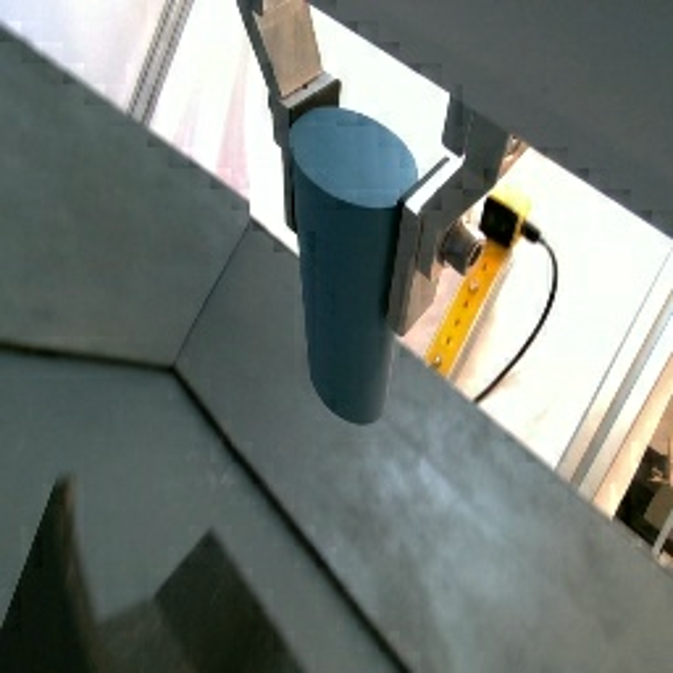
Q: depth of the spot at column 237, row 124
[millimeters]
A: It's about 747 mm away.
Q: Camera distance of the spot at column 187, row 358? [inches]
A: Looks like 17.9 in.
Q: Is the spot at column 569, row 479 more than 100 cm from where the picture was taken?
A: no
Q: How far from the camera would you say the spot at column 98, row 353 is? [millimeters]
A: 376 mm or so.
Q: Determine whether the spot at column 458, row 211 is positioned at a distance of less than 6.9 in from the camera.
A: yes
